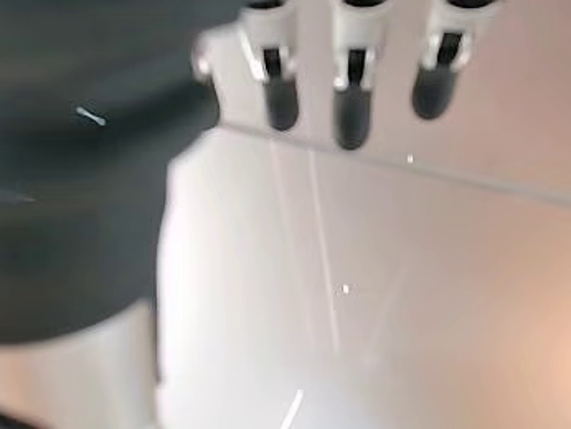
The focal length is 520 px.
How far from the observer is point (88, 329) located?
6.8cm

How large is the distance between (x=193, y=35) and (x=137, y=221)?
0.02 metres

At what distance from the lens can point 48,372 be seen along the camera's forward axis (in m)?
0.07

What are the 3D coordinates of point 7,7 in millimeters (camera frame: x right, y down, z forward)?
(-26, -19, 50)

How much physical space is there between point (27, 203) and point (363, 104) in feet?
0.49

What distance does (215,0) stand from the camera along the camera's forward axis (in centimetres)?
6.3

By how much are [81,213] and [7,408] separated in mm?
30

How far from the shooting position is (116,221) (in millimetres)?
65

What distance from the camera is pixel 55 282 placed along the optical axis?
0.210 ft

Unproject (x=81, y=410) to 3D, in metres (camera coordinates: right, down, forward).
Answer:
(-0.028, 0.027, 0.071)

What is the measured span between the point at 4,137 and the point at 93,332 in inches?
1.06

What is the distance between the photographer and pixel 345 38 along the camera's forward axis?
17.0cm

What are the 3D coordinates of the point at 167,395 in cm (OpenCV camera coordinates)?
(-7.3, 11.2, 31.4)

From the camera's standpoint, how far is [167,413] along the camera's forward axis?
307 mm

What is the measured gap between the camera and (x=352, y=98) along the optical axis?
188 millimetres

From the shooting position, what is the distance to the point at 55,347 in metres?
0.07
